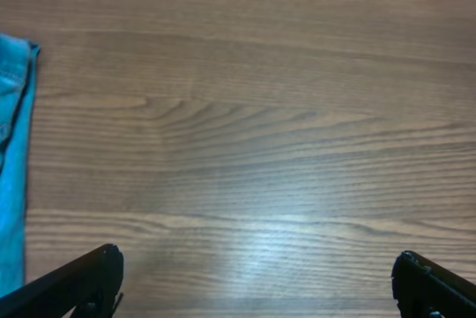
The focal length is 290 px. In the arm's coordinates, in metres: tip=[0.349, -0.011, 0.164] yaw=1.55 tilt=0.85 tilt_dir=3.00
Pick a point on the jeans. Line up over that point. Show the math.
Jeans: at (7, 53)
Spot straight below the gripper: (232, 269)
Gap right in the image ≈ -0.215 m
Gap up in the image ≈ 0.180 m
Image right, in the arm's axes = (cos(yaw), sin(yaw)) = (cos(1.55), sin(1.55)) = (0.021, 1.000)
Image up, in the arm's axes = (-sin(yaw), cos(yaw)) = (-1.000, 0.021)
Move = gap right × image right + gap up × image up = -0.215 × (0.021, 1.000) + 0.180 × (-1.000, 0.021) = (-0.185, -0.211) m
Goal = tip + move = (0.349, -0.011) + (-0.185, -0.211) = (0.164, -0.222) m
Length of the move = √((-0.185)² + (-0.211)²) = 0.281 m
Lined up already (within 0.02 m)? 0.281 ≥ 0.02, so no
